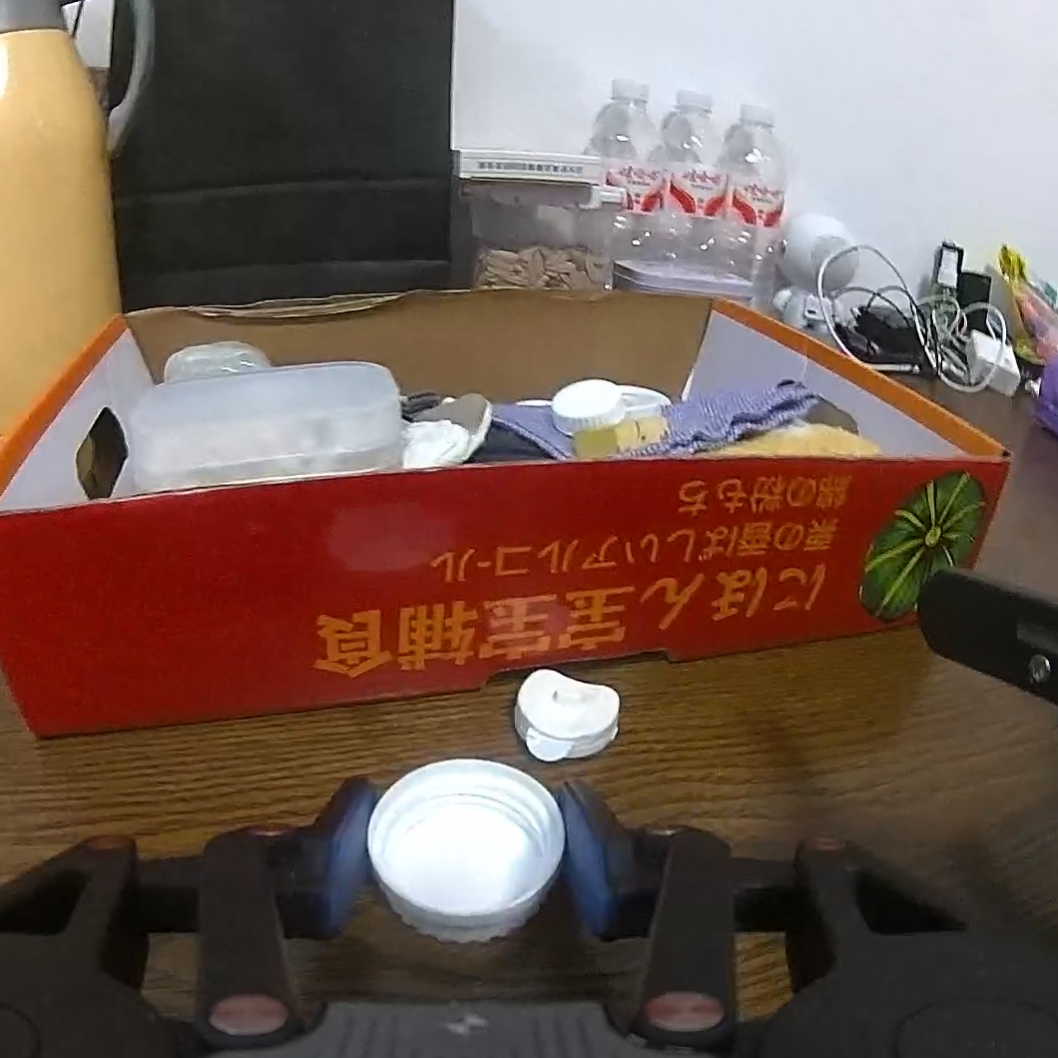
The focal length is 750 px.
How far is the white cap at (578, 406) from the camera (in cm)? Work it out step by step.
True size: about 2.8 cm
Endpoints: (552, 412), (622, 398)
Size in the image = sqrt((622 - 552)^2 + (412 - 398)^2) = 71 px
Distance from the camera = focal length * true size / size in the image = 750 * 2.8 / 71 = 29.6 cm
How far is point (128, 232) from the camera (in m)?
0.452
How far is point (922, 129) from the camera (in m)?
0.559
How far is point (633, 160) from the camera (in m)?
0.540
